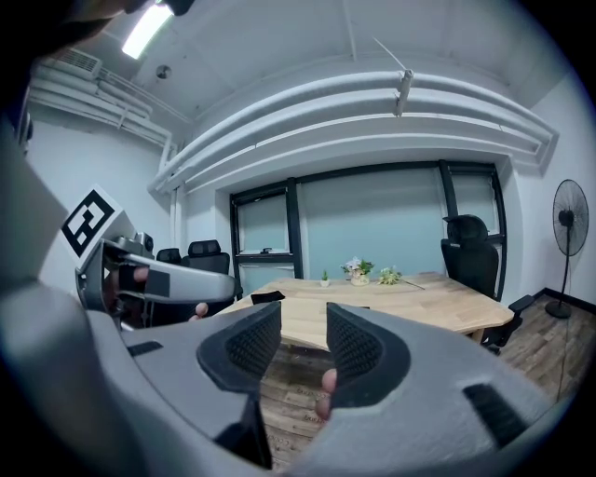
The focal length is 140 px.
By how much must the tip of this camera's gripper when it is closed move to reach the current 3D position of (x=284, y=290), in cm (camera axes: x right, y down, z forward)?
(-10.0, 34.5, 85.2)

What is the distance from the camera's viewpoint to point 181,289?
0.088 metres

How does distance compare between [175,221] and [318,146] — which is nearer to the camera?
[318,146]

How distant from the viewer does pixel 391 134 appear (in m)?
0.953

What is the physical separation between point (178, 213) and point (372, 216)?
2488mm

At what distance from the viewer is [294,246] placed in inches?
59.15

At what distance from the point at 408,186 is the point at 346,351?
1652 mm

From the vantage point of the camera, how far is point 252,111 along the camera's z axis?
0.761 metres

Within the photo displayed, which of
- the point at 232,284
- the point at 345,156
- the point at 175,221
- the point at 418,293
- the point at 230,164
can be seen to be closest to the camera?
the point at 232,284

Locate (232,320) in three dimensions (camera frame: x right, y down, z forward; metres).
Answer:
(-0.042, 0.054, 0.075)

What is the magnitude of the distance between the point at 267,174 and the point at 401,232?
148.8 centimetres

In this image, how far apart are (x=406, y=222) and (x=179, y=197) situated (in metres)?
2.873

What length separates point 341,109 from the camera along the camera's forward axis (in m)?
0.786

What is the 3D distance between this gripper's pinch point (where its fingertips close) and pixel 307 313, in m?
0.611

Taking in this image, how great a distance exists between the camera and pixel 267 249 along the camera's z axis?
1.713 m

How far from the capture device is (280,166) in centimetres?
128.1

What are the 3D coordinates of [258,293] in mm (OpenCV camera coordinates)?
(-288, 412, 924)

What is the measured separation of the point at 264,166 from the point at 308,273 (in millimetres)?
1254

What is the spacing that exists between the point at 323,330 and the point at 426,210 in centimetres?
147.9

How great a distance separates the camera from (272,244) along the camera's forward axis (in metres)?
1.707

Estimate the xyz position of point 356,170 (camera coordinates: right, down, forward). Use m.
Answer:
(0.587, -0.668, 1.322)

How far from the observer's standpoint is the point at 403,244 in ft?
3.974

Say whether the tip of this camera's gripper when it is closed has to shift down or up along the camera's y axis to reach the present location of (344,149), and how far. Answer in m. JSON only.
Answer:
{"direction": "up", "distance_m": 0.790}

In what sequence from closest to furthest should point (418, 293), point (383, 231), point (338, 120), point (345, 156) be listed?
point (418, 293)
point (338, 120)
point (345, 156)
point (383, 231)

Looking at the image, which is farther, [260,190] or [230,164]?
[260,190]

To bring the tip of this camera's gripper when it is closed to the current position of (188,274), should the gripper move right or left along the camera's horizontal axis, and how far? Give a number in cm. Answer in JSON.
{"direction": "left", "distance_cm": 8.4}
